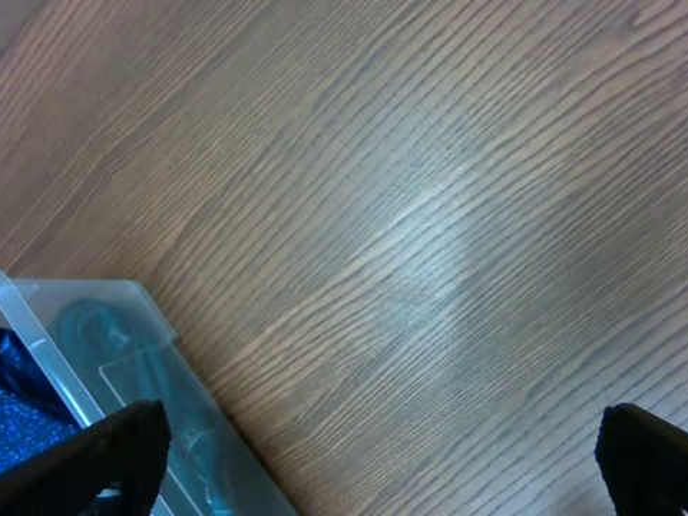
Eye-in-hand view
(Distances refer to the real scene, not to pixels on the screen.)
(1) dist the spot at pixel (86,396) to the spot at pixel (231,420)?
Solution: roughly 14.7 centimeters
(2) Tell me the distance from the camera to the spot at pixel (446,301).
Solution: roughly 35.8 centimeters
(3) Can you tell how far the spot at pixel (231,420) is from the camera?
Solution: roughly 42.0 centimeters
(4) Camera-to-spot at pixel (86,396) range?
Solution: roughly 29.9 centimeters
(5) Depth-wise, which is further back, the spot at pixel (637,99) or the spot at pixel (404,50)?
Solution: the spot at pixel (404,50)
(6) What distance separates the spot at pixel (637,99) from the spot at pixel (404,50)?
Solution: roughly 17.4 centimeters
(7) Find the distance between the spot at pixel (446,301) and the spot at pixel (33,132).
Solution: roughly 42.4 centimeters
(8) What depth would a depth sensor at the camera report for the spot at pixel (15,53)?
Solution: roughly 47.2 centimeters
